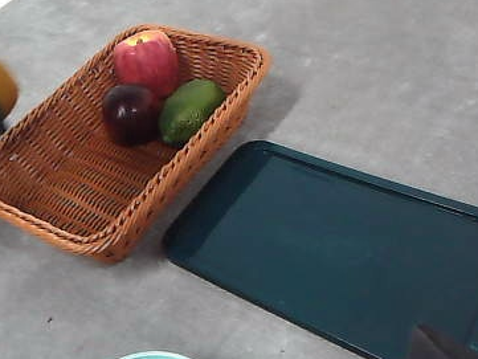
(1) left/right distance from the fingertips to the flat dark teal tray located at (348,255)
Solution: right by 5.1 inches
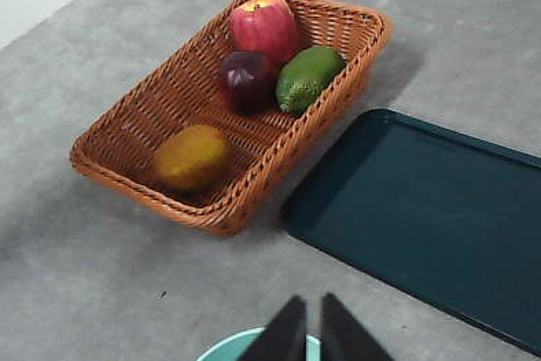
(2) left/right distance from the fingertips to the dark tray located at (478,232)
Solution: right by 5.2 inches
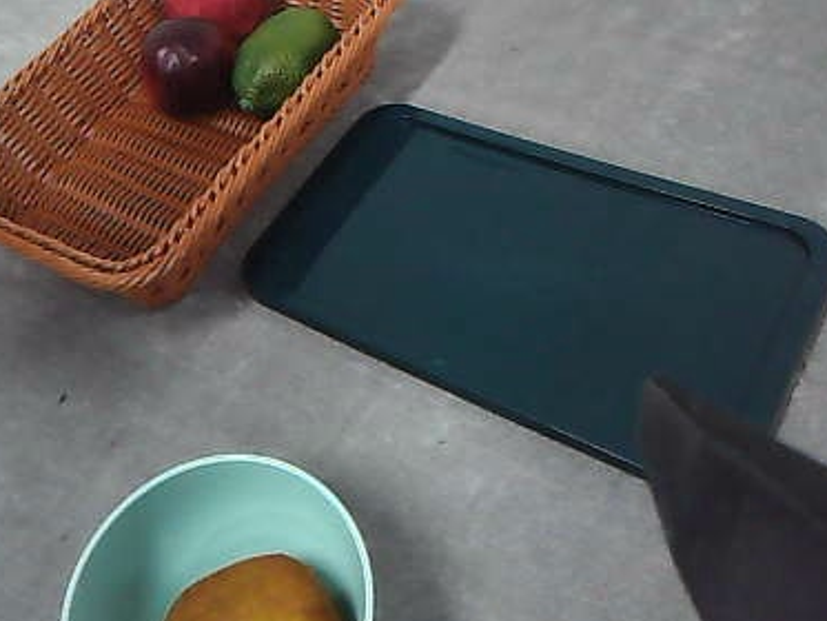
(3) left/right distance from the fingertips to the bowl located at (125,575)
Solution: left by 2.4 inches
